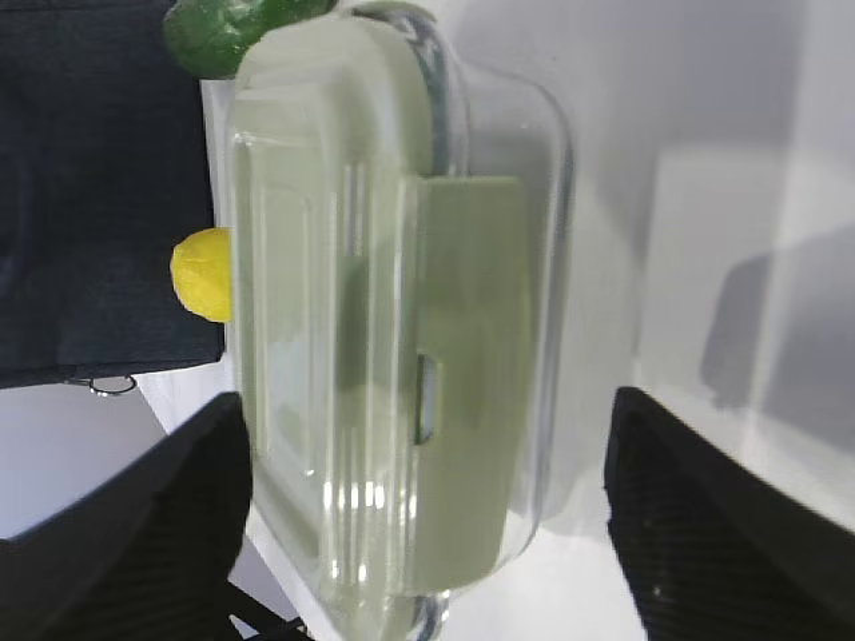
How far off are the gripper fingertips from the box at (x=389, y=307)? 2.5 cm.
